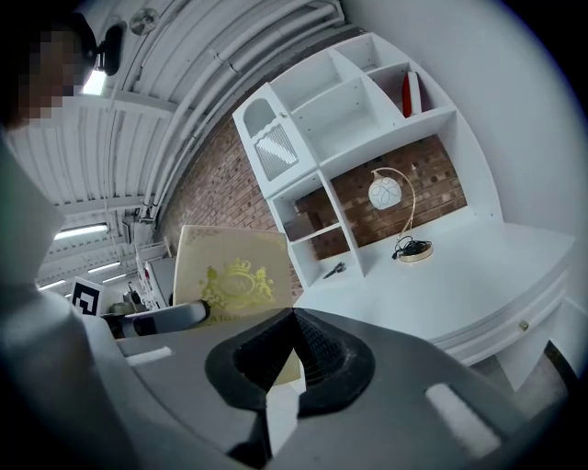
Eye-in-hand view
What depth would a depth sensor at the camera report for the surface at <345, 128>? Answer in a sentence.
The distance from the camera to the surface at <345, 128> is 26.1 inches.
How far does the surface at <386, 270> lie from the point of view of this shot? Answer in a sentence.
The estimated depth of the surface at <386, 270> from the camera is 19.8 inches.
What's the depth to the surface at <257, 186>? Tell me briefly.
The surface at <257, 186> sits 42.2 inches from the camera.
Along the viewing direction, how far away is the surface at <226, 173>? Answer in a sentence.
The surface at <226, 173> appears at a camera distance of 47.5 inches.
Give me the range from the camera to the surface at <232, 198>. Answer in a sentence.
From the lens, the surface at <232, 198> is about 47.8 inches away.
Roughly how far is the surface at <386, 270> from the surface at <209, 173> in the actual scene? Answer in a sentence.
The actual distance between the surface at <386, 270> and the surface at <209, 173> is close to 69.2 inches.
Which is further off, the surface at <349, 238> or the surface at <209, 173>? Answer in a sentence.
Comparing the surface at <209, 173> and the surface at <349, 238>, the more distant object is the surface at <209, 173>.
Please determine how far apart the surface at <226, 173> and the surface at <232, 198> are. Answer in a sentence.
The direct distance between the surface at <226, 173> and the surface at <232, 198> works out to 11.0 inches.
